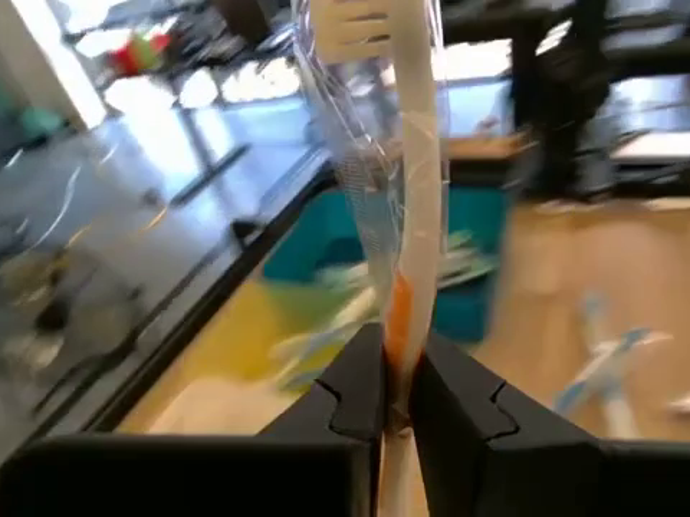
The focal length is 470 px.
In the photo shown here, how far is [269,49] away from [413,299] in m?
2.217

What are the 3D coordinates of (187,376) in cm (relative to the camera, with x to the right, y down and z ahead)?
(-17.2, 13.0, 50.9)

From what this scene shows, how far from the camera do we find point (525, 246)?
0.548 metres

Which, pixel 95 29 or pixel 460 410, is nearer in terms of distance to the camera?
pixel 460 410

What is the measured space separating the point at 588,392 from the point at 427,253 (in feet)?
1.181

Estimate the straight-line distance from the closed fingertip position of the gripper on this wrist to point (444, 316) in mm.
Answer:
334

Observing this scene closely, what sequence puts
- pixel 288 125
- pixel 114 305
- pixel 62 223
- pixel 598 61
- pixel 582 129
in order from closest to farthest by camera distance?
pixel 598 61, pixel 582 129, pixel 114 305, pixel 62 223, pixel 288 125

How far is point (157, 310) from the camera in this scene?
2.072 metres

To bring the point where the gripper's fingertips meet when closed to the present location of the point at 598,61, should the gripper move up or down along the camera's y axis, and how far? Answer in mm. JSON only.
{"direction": "up", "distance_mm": 238}

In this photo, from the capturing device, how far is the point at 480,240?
0.562 m

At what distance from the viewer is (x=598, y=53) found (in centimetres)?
50.5

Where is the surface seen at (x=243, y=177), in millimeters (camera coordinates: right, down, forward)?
(-650, -521, 3001)

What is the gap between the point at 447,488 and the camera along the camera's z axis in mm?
71

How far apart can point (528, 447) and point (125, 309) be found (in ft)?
5.862

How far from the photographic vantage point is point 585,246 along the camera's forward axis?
0.522 metres

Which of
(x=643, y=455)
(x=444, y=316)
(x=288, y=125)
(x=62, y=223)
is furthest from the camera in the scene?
(x=288, y=125)

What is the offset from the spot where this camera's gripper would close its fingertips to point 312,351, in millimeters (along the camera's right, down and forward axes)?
(-41, 66, 322)

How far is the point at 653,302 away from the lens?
43.8 centimetres

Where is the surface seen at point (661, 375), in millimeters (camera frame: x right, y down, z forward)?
(261, 97, 377)

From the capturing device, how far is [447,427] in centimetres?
7.0

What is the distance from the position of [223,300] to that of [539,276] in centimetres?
38.1

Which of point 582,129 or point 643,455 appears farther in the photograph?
point 582,129

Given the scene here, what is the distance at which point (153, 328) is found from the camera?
6.418ft

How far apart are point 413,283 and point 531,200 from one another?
0.585m

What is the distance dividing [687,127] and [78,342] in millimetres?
1860

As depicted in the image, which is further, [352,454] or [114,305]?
[114,305]

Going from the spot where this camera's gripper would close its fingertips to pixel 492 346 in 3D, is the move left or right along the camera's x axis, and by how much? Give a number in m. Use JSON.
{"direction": "right", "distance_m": 0.130}
